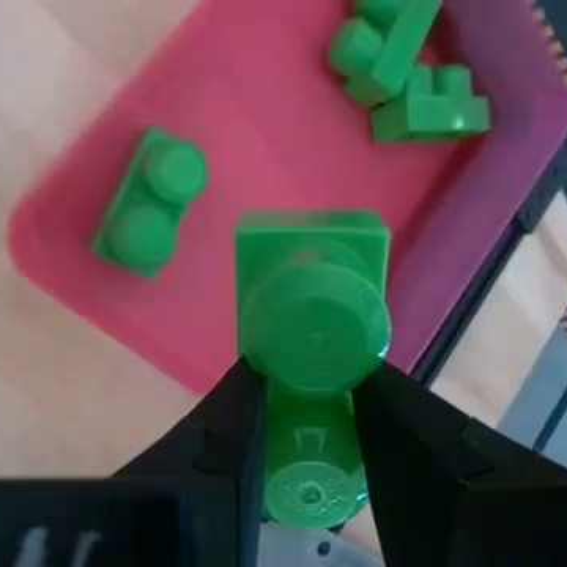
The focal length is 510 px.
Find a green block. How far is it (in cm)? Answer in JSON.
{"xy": [163, 183], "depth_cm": 20.6}
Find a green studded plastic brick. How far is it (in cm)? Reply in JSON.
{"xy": [375, 68], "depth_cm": 25.7}
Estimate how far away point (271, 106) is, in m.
0.266
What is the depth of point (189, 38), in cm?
24.2
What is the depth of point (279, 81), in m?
0.266
